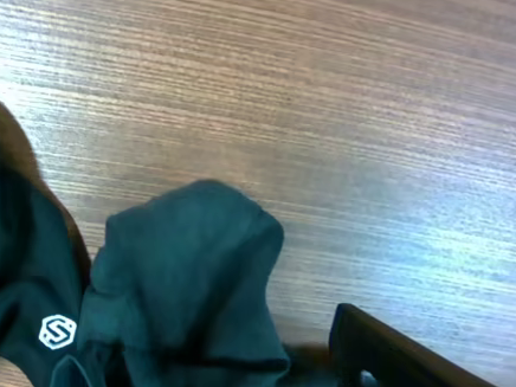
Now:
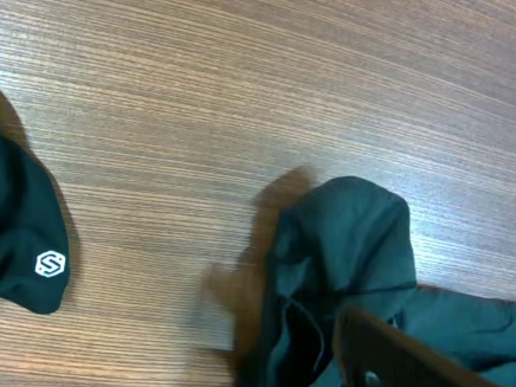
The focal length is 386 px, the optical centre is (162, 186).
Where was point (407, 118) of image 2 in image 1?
out of view
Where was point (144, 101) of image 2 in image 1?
[188, 116]
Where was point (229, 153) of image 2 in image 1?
[299, 183]
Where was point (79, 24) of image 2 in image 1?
[104, 18]
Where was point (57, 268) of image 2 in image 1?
[65, 336]
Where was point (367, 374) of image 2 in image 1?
on the gripper
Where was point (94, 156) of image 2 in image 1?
[121, 188]
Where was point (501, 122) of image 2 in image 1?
out of view
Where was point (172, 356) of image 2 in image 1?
out of view
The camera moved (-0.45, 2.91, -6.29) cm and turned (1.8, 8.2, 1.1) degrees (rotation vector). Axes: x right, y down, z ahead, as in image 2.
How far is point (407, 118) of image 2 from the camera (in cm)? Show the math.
Same point in image 1: out of view, so can't triangulate
Depth ≈ 31.9 cm
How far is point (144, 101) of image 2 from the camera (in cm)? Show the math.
Same point in image 1: (188, 116)
Lens distortion: small
With the camera's turn undone = (188, 116) rotated by (-1.8, -8.2, -1.1) degrees = (131, 128)
Disparity in y = 128 - 101 = 27 px
Pixels from centre = 128 - 186 = -58 px
Depth = (focal length × move down - pixels from centre × move ahead) / disparity = (386 × 2.91 - (-58) × (-6.29)) / 27 = (1123.26 - 364.82) / 27 = 758.44 / 27 = 28.1 cm
